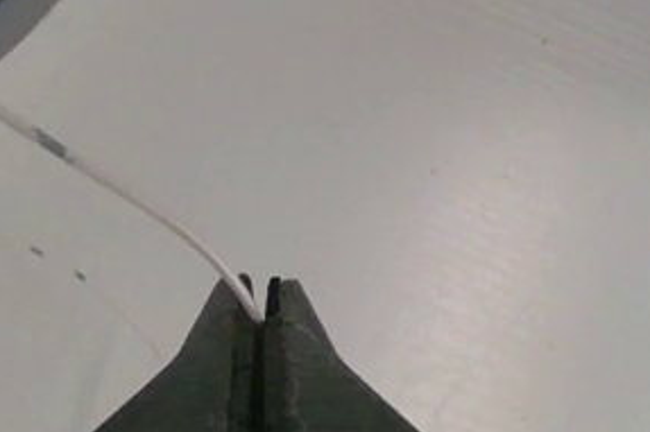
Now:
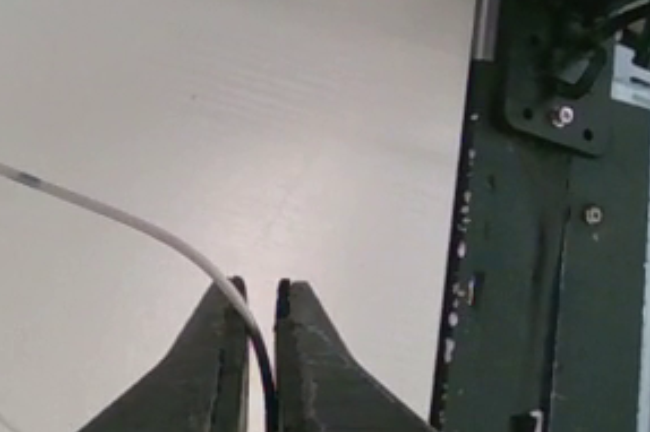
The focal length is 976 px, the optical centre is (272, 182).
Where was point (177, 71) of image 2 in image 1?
[526, 7]
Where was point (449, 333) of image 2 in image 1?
out of view
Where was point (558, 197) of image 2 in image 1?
out of view
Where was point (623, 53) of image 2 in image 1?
out of view
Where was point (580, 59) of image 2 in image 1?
out of view
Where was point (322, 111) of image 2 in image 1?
out of view
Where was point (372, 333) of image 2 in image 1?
out of view
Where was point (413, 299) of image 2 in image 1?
out of view
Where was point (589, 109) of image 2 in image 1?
out of view
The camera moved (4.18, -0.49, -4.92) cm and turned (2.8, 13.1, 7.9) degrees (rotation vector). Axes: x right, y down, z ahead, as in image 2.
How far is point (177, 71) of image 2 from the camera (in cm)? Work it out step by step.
Match in image 1: (526, 7)
Lens distortion: small
With the camera's turn undone = (526, 7) rotated by (-2.8, -13.1, -7.9) degrees = (275, 43)
Parallax in x = 275 - 177 = 98 px
Pixels from centre = 275 - 272 = 3 px
Depth = (focal length * move right - pixels from centre * move ahead) / parallax = (976 * 4.18 - 3 * (-4.92)) / 98 = (4079.68 - (-14.76)) / 98 = 4094.44 / 98 = 41.8 cm
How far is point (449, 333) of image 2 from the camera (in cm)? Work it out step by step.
Match in image 1: out of view, so can't triangulate
Depth by eye ≈ 45.6 cm
